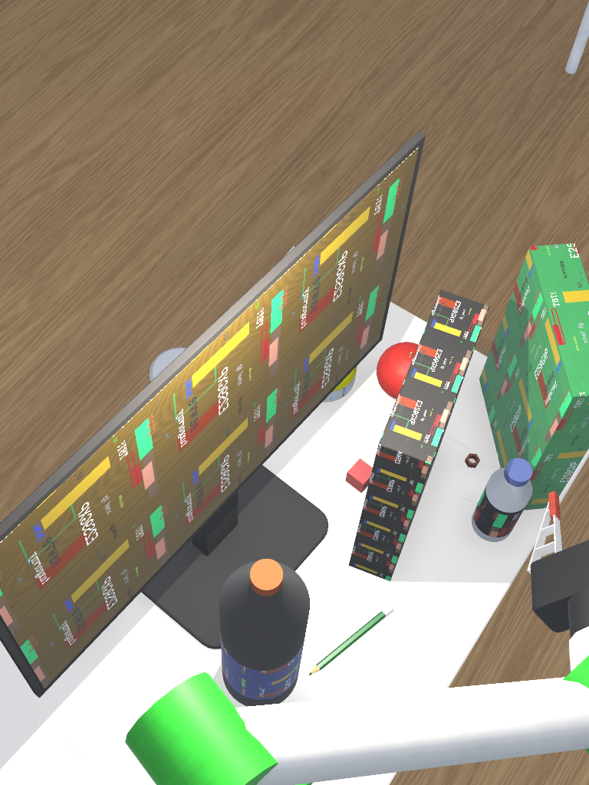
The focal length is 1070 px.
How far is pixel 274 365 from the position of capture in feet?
3.41

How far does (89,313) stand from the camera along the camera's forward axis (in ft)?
7.49

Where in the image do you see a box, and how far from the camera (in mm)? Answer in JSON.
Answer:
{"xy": [542, 370], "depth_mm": 1182}

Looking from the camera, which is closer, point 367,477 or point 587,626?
point 587,626

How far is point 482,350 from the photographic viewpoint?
7.485 ft

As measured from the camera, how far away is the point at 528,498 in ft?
4.05

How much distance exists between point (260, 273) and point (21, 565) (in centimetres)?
157.7

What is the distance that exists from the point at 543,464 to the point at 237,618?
0.43 m

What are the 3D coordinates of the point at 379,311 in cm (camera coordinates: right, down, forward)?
(9.7, -9.2, 121.8)

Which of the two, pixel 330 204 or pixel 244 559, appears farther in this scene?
pixel 330 204

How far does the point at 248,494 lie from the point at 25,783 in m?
0.42

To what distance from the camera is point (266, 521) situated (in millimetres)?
1313

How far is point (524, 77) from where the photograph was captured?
2703mm

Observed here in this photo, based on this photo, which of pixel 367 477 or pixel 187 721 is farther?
pixel 367 477

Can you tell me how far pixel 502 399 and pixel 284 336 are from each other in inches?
16.88

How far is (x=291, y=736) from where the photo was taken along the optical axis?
0.82m

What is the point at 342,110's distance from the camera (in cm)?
261.8

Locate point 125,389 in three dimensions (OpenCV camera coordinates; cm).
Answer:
(-34.8, -0.7, 219.4)
